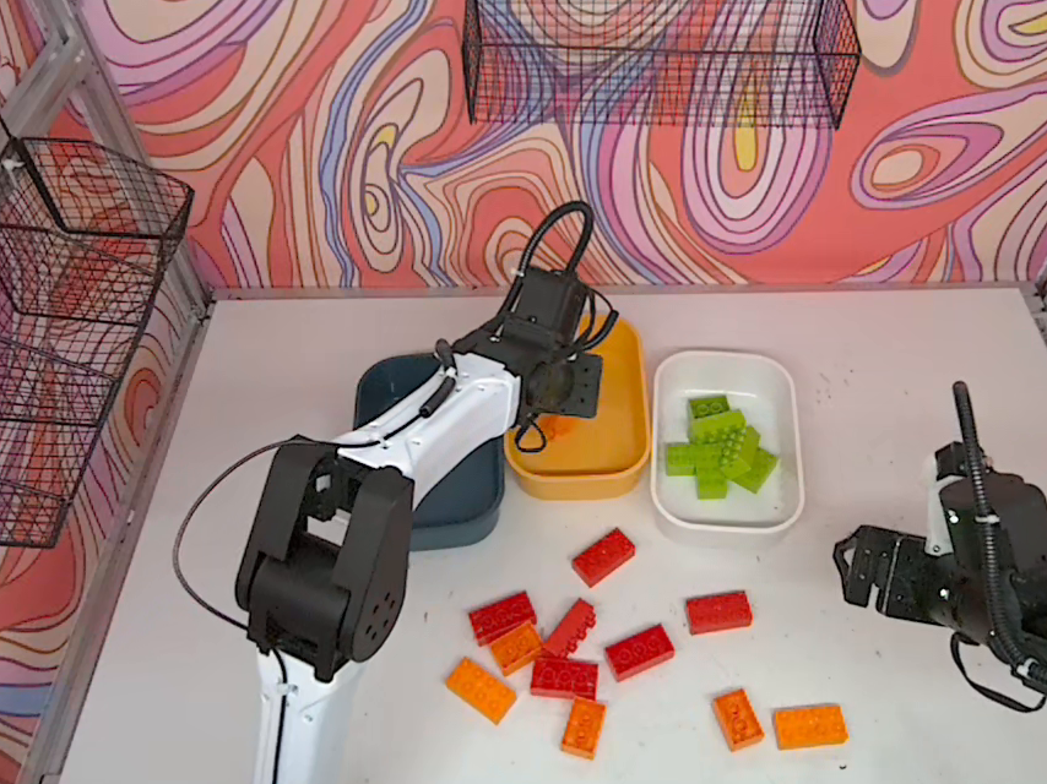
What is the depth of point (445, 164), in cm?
114.1
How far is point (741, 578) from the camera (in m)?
0.97
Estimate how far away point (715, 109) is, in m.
1.10
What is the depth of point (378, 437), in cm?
60.7
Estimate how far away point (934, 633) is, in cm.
70.6
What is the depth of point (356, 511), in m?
0.56
